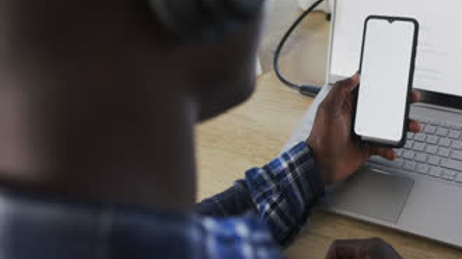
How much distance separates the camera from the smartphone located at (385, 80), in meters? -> About 1.019 m.
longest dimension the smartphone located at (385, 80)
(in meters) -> About 0.148 m.
